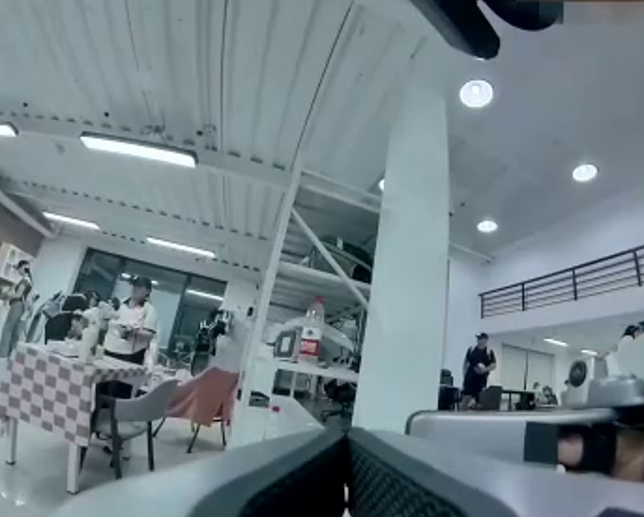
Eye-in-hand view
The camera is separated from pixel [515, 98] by 3.53 meters.
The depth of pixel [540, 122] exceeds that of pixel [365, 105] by 1.67 meters.
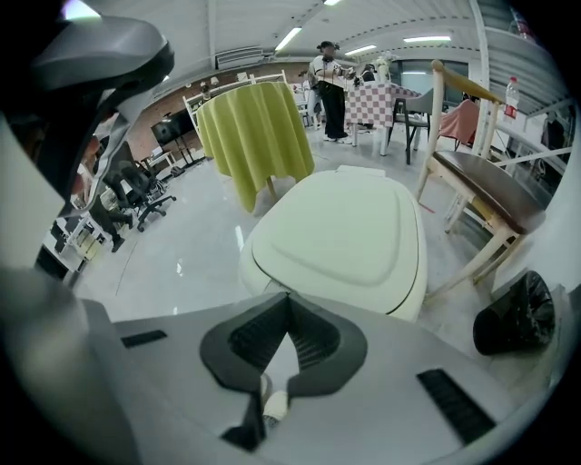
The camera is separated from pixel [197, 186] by 1.80 meters.
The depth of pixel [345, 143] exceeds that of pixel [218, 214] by 0.67 meters.
